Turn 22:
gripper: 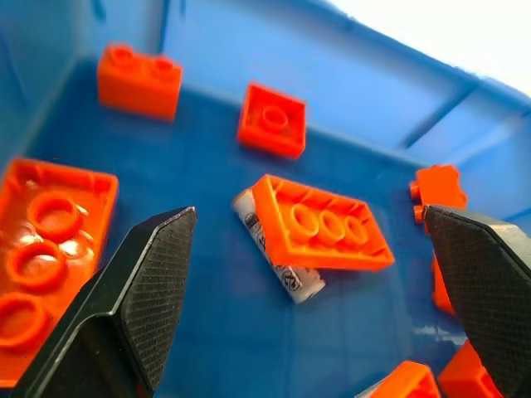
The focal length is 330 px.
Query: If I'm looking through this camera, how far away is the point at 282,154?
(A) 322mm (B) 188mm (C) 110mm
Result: B
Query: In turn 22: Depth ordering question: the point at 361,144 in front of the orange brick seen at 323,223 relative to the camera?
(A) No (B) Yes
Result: A
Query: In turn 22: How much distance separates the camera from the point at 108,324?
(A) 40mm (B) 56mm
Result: B
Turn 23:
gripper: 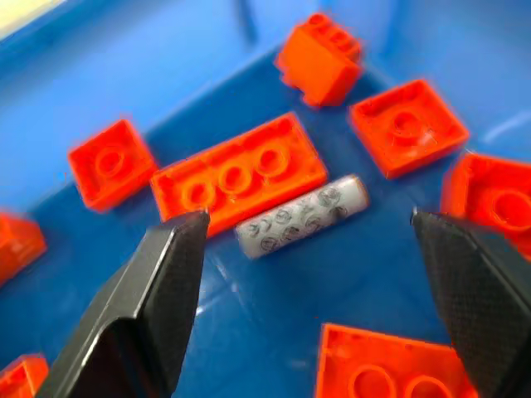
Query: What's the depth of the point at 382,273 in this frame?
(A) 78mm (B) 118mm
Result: B
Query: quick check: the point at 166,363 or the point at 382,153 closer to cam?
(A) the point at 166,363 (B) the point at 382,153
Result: A
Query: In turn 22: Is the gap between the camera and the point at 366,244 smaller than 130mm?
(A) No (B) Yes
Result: A
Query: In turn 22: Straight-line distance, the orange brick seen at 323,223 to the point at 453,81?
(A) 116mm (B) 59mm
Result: A
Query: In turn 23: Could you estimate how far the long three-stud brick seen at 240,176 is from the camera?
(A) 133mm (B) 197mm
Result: A
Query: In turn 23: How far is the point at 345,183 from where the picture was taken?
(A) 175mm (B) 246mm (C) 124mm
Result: C
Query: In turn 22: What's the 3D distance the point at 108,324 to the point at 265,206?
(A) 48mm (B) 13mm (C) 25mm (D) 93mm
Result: D
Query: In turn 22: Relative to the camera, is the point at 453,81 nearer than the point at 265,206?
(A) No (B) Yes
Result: A
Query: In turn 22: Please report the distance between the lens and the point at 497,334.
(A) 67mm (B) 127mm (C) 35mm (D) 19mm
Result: A
